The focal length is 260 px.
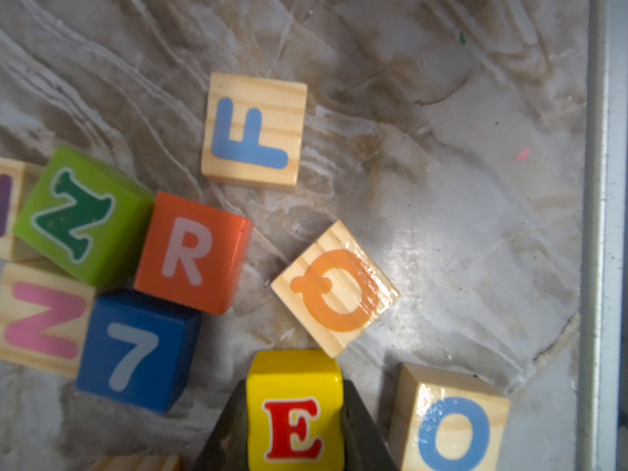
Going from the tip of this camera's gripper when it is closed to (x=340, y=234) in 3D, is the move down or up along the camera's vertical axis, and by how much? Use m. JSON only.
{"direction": "up", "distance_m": 0.054}

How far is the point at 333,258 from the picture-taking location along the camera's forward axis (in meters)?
0.082

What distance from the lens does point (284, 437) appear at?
0.249 feet

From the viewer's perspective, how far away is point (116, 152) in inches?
3.64

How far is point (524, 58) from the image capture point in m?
0.102

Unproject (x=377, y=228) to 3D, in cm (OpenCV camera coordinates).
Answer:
(2.3, -0.2, 9.8)

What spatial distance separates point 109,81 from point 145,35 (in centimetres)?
2.0

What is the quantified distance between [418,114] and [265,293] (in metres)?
0.082

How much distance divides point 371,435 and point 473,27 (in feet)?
0.424

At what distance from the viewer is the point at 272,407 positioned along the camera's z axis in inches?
2.98

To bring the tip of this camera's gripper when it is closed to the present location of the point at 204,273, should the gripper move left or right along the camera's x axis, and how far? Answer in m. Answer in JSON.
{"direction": "left", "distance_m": 0.029}

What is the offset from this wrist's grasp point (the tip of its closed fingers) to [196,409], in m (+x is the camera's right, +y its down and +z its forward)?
(-0.038, 0.007, 0.000)

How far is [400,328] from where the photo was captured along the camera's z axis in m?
0.098

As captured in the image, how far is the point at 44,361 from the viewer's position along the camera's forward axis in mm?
77

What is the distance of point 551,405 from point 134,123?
182 millimetres

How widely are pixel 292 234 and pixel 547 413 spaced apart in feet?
0.375

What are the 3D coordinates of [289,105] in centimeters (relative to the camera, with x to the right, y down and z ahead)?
(-0.8, -3.7, 8.2)

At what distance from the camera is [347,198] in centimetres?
9.7

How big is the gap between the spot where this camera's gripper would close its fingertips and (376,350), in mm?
32

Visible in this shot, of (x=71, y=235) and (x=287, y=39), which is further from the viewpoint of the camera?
(x=287, y=39)

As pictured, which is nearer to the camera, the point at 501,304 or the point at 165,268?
the point at 165,268

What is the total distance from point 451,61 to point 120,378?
150mm

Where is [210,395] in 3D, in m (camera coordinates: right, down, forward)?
(-0.038, 0.055, 0.094)

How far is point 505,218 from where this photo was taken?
0.332 feet
